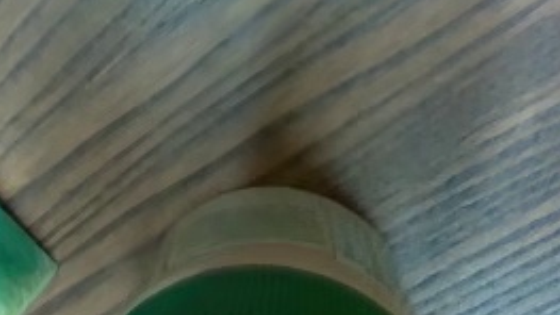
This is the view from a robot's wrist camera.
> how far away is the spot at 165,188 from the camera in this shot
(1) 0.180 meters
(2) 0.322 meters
1
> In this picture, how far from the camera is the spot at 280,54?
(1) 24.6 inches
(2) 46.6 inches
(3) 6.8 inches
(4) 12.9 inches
3
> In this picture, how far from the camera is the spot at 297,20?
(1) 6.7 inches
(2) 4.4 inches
1
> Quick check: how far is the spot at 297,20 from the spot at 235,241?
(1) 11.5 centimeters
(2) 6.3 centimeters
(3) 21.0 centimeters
2
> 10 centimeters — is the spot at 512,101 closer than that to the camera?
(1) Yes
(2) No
2
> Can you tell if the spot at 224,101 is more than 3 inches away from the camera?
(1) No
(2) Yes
2
